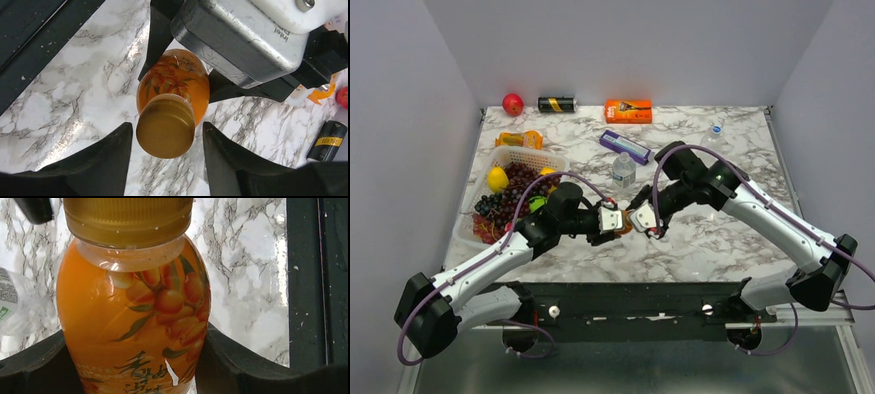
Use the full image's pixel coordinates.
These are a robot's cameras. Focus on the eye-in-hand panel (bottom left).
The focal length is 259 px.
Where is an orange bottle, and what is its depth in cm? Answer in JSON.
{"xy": [132, 316], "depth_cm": 8.0}
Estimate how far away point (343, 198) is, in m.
0.281
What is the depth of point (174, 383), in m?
0.106
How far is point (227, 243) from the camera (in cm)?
30.1
